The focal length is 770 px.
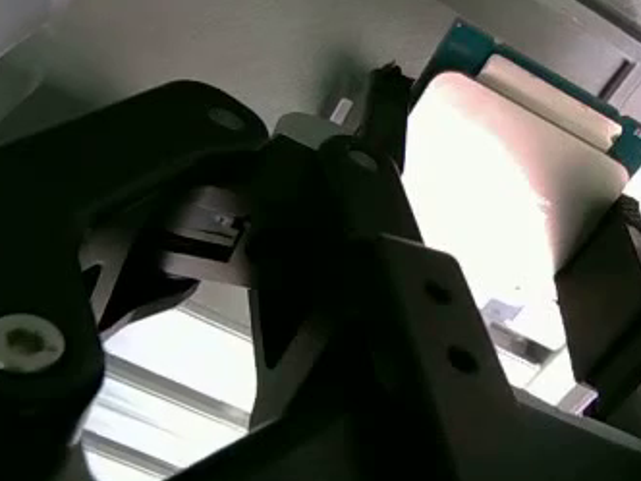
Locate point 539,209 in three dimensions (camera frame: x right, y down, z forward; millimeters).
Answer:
(43, -6, 145)

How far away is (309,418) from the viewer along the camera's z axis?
0.078 metres

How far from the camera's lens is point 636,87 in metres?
0.169

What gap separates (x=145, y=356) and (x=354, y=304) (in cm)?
18.6

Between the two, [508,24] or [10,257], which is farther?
[508,24]

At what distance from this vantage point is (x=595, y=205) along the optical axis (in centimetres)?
14.4

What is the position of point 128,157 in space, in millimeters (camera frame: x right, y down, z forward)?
(-23, -10, 97)

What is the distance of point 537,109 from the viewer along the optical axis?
141mm

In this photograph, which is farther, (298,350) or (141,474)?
(141,474)

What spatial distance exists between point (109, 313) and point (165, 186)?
0.068ft

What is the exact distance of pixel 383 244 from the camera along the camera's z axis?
0.301ft

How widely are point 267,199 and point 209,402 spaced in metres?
0.180

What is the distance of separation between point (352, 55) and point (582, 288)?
8.2cm

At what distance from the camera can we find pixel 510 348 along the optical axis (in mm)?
244

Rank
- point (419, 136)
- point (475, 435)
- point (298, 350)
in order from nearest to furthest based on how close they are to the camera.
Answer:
point (475, 435) < point (298, 350) < point (419, 136)

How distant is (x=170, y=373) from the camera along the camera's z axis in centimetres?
26.6

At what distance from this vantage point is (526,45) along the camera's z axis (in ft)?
0.560

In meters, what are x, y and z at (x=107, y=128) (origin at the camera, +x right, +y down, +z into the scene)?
(-0.027, -0.014, 0.101)

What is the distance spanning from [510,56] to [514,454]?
8.8 cm

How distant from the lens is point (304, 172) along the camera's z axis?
11.5 cm

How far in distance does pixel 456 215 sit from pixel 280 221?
48 mm

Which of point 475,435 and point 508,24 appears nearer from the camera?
point 475,435

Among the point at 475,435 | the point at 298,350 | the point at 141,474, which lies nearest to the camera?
the point at 475,435
